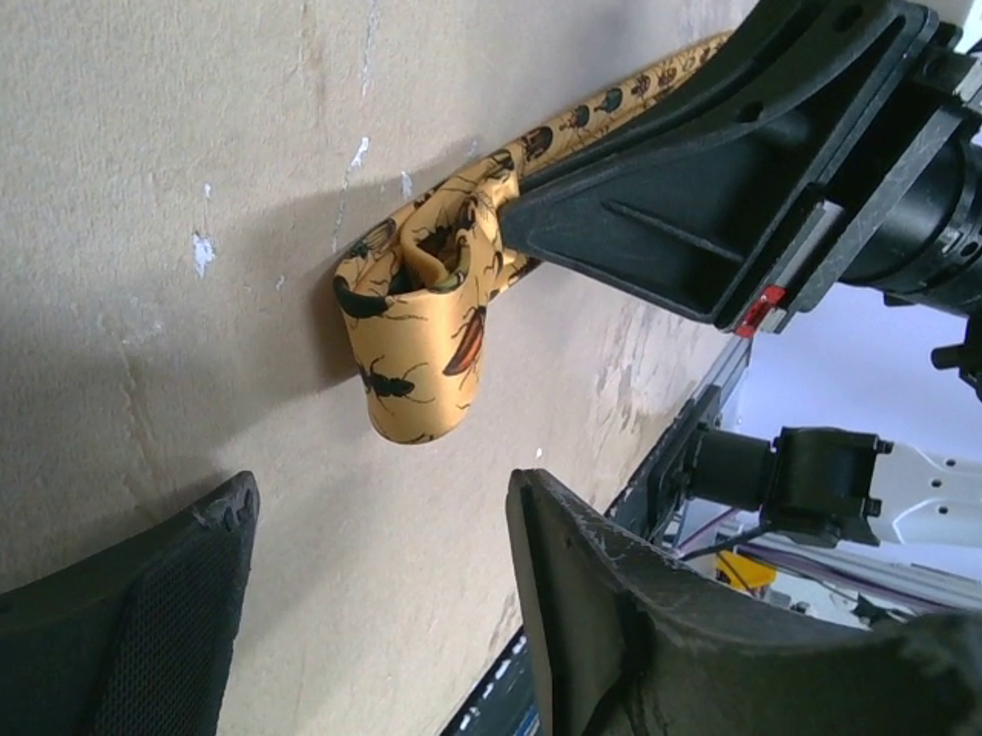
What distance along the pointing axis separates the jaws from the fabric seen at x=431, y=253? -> Around 63 millimetres forward.
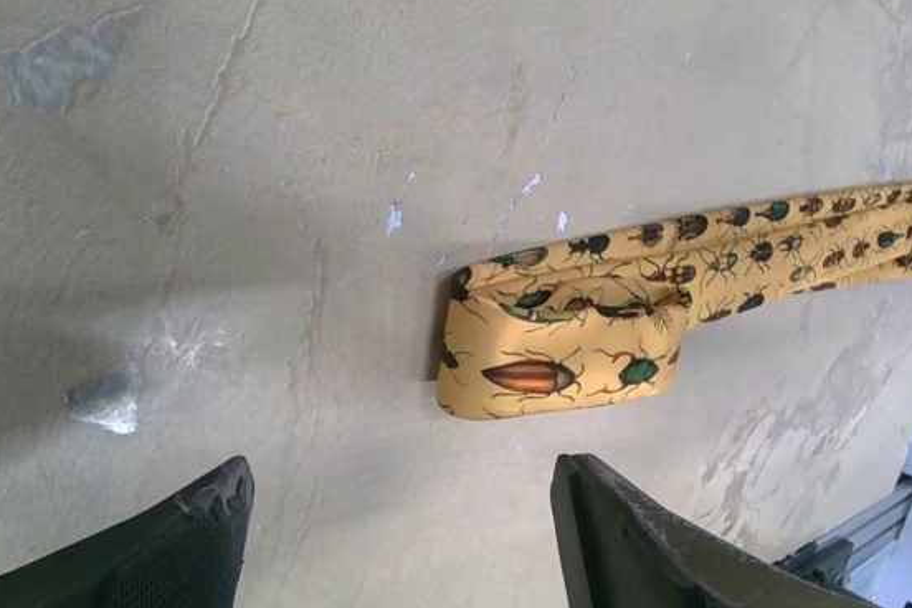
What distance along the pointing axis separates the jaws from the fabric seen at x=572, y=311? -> Around 71 millimetres forward.
